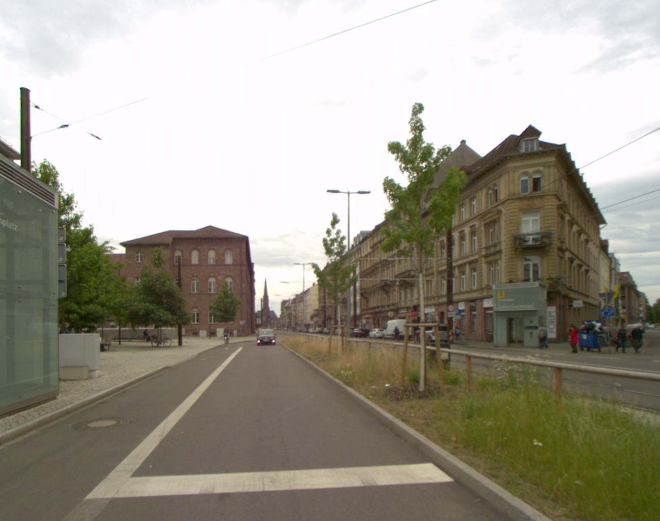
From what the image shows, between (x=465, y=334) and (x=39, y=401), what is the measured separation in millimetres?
38640

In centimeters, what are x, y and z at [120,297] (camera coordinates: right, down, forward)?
(-1634, 275, 2980)

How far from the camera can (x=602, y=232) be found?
207 feet

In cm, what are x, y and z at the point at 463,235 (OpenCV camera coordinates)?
(1321, -221, 4468)

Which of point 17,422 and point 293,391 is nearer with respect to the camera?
point 17,422

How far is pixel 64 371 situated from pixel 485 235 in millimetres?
37160

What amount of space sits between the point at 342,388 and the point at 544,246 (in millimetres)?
31116

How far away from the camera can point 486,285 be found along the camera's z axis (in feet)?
131

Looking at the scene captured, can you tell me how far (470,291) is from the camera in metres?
42.7

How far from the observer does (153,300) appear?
3051 cm

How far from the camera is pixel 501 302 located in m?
30.9

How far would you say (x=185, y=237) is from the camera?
2593 inches

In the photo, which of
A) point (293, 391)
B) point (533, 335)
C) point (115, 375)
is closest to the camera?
point (293, 391)

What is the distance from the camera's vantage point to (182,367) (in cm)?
1583

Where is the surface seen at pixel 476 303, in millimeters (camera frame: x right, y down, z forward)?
(13792, 4417, 41190)

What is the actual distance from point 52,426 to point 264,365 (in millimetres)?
10915

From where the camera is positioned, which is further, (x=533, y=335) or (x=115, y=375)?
(x=533, y=335)

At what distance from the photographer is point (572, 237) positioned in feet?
143

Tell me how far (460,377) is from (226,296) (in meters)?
45.9

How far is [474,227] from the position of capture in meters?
42.6

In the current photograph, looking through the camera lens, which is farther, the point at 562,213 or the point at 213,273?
the point at 213,273

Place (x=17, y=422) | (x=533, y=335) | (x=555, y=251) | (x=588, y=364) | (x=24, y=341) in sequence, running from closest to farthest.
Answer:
(x=17, y=422) < (x=24, y=341) < (x=588, y=364) < (x=533, y=335) < (x=555, y=251)

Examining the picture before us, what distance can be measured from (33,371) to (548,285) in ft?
119
